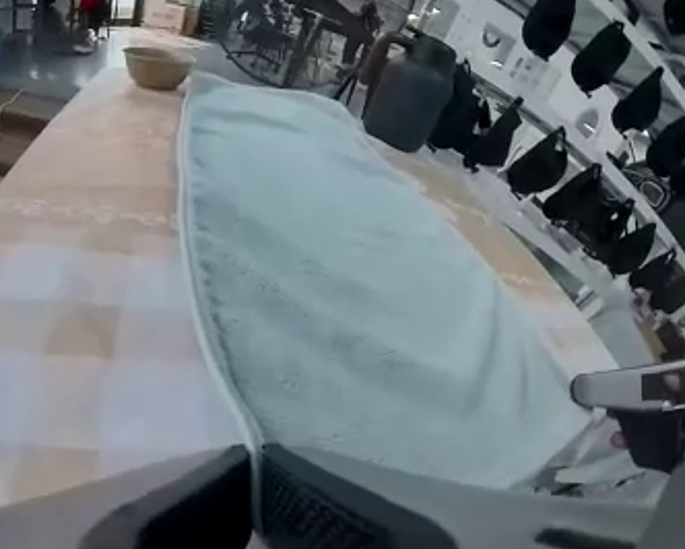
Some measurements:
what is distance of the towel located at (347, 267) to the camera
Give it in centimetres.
Estimated at 22.8 centimetres.
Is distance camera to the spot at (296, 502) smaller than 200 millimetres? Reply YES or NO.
YES
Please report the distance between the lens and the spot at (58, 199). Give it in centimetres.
It's 15.4 centimetres away.
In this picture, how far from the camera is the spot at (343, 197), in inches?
The depth is 12.7 inches.
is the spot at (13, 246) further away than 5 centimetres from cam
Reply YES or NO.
YES
